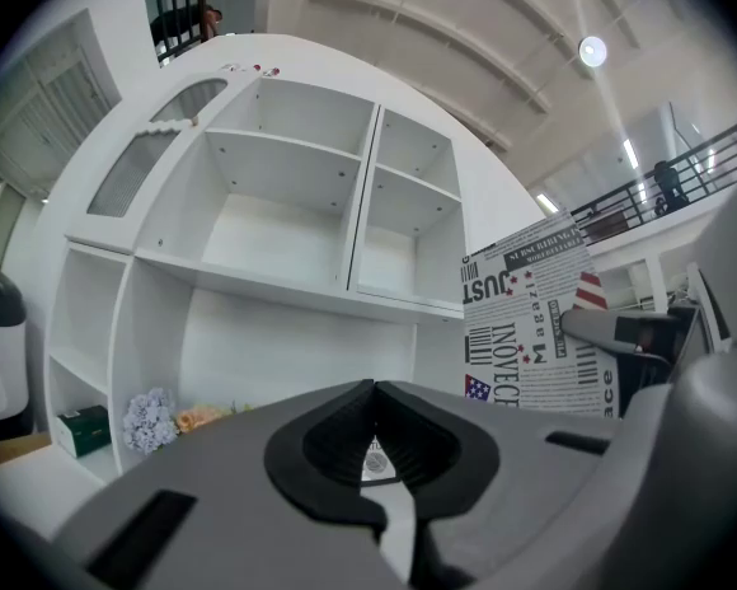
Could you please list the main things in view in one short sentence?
There is a white shelving unit, a green box, some flowers, a panel with newspaper-style print, a railing, ceiling lights and a grey and black gripper.
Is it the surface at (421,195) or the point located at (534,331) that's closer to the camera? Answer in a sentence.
The closer one is the point located at (534,331).
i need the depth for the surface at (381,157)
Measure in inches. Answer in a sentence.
The depth is 25.8 inches.
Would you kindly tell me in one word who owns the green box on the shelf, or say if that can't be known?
Unknown
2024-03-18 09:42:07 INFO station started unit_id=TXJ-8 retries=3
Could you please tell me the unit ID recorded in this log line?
The unit ID is TXJ-8.
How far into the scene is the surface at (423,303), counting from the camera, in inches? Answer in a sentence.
It's about 14.4 inches away.
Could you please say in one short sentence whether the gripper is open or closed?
The gripper's black fingers appear to be closed, with their tips meeting.
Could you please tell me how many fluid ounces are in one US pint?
16 US fluid ounces.
